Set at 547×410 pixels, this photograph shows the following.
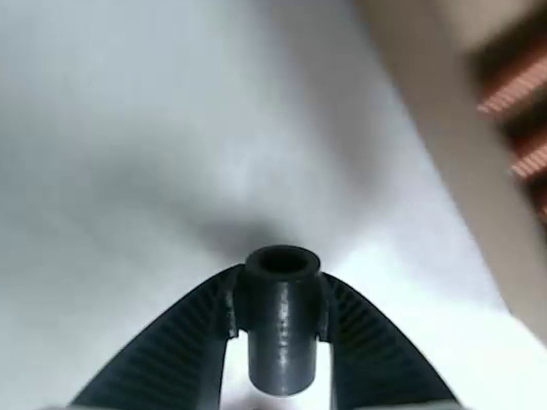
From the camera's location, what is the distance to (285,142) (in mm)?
122

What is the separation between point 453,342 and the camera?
0.474ft

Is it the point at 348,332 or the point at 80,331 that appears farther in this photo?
the point at 80,331

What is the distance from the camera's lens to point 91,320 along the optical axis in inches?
5.47

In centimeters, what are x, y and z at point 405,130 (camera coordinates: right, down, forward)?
(3.5, -2.0, 12.2)

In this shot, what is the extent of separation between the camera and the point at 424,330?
0.470 feet

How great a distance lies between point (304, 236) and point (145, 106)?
2.16 inches

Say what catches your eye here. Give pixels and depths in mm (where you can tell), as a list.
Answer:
- black sleeve (283,330): 112 mm
- box wall (440,105)

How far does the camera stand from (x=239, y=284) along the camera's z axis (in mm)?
116

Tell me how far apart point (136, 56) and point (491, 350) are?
13.7cm

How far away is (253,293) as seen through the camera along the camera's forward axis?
11.1 cm

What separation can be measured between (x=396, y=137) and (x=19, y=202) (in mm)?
102

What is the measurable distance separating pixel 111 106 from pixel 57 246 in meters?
0.043

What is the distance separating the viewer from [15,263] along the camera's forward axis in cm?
13.4

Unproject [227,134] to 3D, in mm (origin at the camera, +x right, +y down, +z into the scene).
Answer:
(-12, -18, 121)

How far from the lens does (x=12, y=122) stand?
0.392ft

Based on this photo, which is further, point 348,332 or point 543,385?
point 543,385
